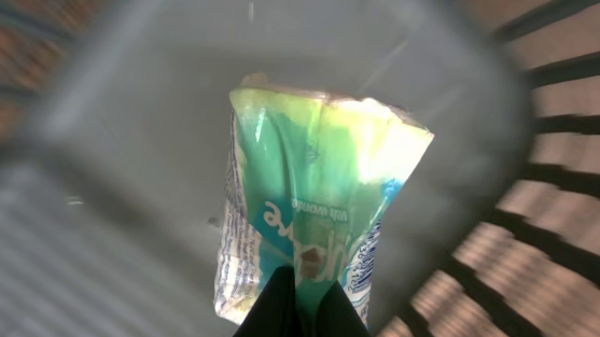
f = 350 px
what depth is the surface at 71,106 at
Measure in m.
0.200 metres
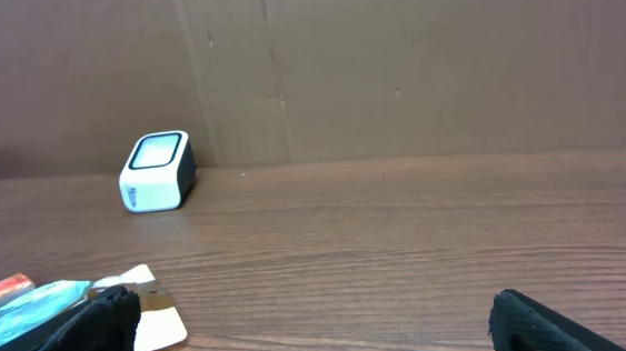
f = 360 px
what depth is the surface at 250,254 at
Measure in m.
0.426 metres
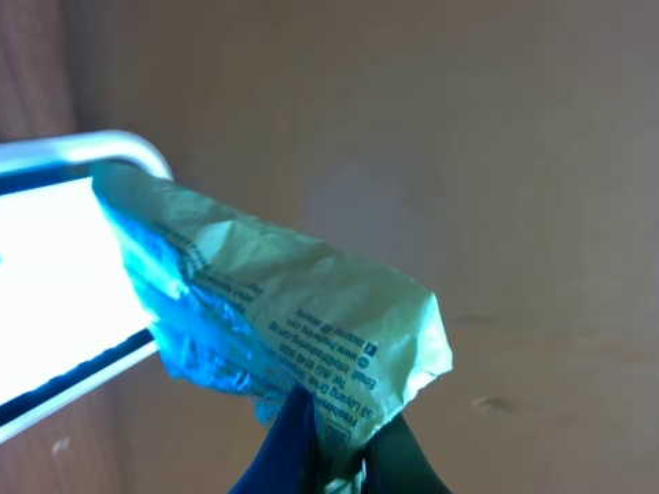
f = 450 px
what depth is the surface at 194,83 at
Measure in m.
0.233 metres
